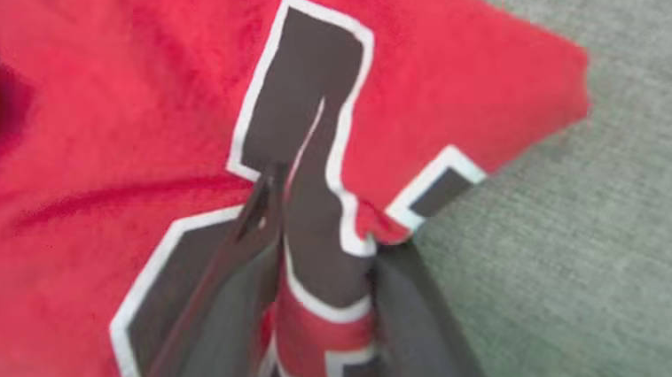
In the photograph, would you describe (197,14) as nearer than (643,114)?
No

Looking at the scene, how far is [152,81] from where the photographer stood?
0.104m

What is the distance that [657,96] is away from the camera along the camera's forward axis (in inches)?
3.13

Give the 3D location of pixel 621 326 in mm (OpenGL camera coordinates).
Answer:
(52, -25, -86)

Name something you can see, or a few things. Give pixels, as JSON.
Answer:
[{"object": "garment", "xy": [90, 85]}]

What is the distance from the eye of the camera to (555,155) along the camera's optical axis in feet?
0.283

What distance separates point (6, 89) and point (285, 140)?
9.6cm

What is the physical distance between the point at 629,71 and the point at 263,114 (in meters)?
0.073

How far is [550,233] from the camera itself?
0.289 ft

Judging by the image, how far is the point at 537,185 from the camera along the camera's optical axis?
88 millimetres

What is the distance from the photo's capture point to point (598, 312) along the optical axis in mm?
87

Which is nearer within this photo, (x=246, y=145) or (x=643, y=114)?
(x=643, y=114)

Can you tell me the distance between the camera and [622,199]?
3.28 inches

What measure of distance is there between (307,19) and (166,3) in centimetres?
3.9

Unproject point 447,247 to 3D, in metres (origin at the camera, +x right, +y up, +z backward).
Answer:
(0.023, -0.012, -0.095)

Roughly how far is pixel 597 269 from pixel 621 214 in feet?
0.037

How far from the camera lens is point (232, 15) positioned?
0.102m
